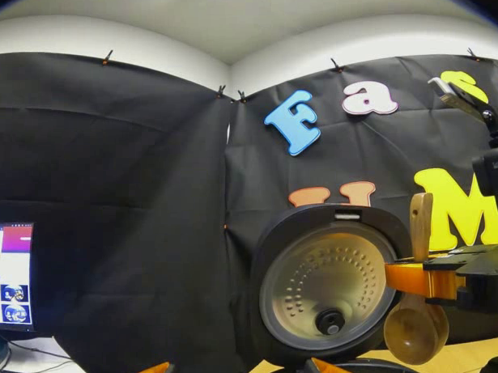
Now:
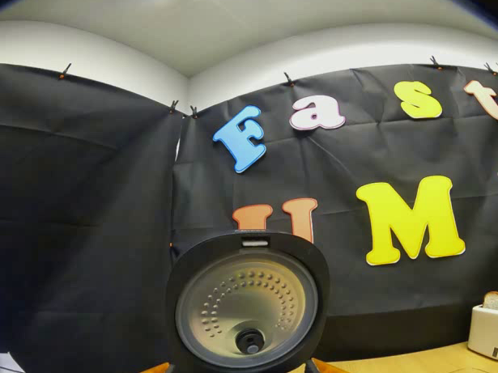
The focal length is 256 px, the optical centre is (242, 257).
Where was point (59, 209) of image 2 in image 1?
[111, 191]
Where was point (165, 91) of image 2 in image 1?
[209, 77]
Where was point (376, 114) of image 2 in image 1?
[426, 101]
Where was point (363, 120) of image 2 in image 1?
[415, 106]
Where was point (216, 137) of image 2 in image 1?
[267, 120]
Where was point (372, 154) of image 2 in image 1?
[427, 140]
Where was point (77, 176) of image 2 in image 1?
[128, 159]
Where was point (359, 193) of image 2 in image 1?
[416, 178]
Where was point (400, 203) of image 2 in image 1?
[457, 190]
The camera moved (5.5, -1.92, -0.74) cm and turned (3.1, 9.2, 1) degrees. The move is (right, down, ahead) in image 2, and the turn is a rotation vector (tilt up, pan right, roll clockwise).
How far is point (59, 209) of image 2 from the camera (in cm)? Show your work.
Same point in image 1: (111, 191)
Lens distortion: too large to triangulate
Depth: about 66.8 cm
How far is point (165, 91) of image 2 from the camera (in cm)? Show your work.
Same point in image 1: (209, 77)
Lens distortion: too large to triangulate
Depth: about 131.3 cm
